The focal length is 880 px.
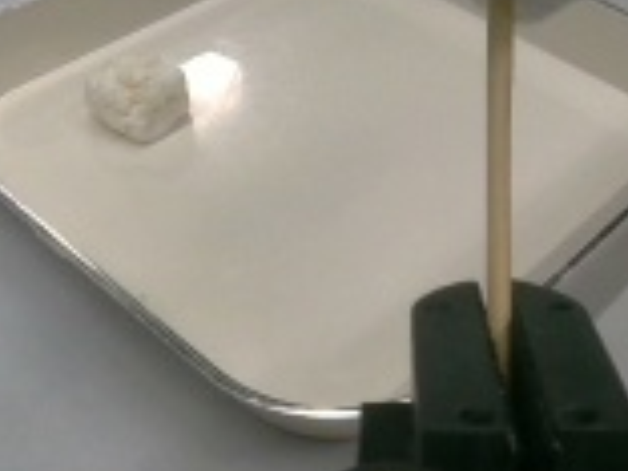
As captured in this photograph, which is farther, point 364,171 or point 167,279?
point 364,171

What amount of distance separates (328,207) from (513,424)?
12.0cm

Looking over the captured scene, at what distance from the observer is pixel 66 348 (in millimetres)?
176

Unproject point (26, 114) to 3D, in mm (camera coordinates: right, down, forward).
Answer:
(-69, -29, 224)

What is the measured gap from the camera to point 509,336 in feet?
0.306

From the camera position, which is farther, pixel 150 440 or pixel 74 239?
pixel 74 239

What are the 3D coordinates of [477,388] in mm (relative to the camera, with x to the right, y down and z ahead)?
(16, 15, 81)

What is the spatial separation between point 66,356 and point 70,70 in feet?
0.300

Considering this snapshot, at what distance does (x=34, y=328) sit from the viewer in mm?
180

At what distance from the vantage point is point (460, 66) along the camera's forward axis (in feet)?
0.784

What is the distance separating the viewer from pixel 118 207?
0.660 feet

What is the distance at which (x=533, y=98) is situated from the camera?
229 millimetres

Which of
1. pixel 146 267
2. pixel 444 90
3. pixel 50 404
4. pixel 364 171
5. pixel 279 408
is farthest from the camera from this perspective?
pixel 444 90

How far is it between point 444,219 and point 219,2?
0.105 m

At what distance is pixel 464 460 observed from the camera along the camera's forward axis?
75 mm

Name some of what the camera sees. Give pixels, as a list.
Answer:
- thin wooden skewer [501, 167]

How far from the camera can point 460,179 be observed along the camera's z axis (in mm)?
207
